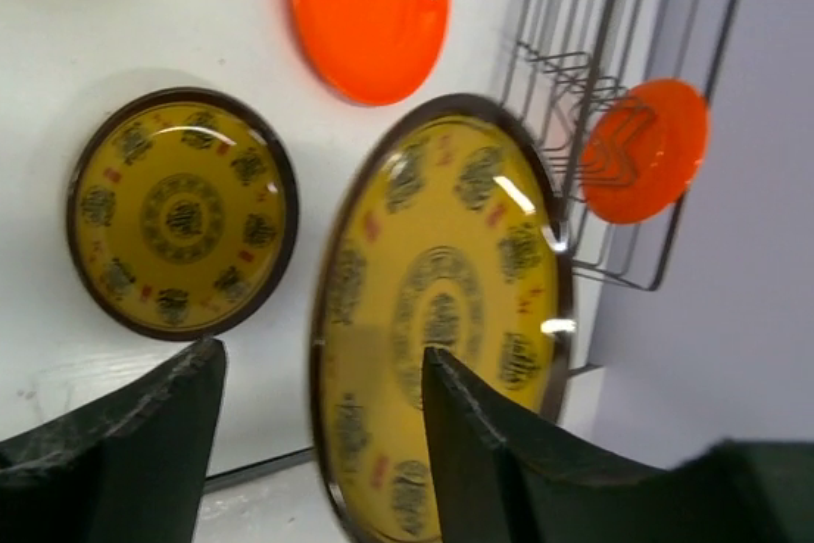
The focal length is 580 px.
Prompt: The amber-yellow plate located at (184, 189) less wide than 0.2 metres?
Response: yes

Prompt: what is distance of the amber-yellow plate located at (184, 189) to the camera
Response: 34.4 centimetres

